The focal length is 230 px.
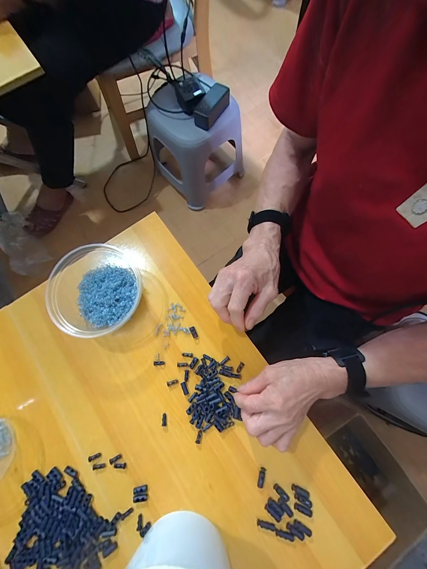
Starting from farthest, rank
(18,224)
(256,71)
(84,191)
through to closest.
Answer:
(256,71) > (84,191) > (18,224)

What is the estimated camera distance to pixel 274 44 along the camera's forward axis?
1.139 meters

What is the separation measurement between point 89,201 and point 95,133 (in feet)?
1.134

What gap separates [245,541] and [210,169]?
3.589 ft

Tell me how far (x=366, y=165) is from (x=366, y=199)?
35 mm

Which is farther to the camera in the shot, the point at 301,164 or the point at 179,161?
the point at 179,161

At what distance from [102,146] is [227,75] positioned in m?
0.697

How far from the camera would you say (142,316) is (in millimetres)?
376

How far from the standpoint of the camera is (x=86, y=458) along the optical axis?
331 mm

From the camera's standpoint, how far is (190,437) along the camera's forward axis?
335 mm

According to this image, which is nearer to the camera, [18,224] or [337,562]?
[337,562]

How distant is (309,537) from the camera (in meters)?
0.302

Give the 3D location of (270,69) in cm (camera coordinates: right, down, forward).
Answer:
(29.0, -109.0, 116.5)

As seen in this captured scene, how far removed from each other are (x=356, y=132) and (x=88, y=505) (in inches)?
21.93

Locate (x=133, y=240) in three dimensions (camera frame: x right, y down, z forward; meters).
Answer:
(-0.142, -0.079, 0.409)

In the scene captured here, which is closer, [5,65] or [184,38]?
[5,65]

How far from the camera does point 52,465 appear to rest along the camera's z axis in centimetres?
32.9

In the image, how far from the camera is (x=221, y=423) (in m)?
0.332

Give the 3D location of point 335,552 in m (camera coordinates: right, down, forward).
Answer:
(0.159, 0.351, 0.300)

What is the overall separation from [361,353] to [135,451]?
0.345 m

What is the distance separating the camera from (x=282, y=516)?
1.014ft

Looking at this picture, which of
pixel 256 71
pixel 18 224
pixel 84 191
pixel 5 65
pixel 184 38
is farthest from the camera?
pixel 256 71

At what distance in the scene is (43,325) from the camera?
1.225ft
